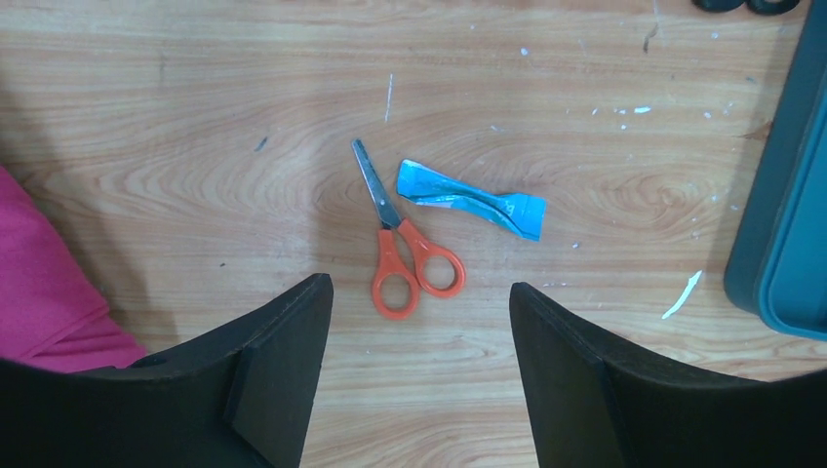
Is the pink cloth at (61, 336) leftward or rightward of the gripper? left
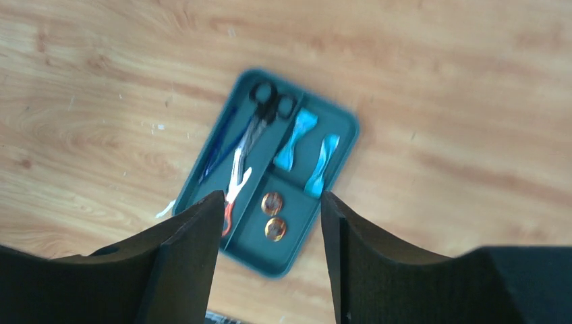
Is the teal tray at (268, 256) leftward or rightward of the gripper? left
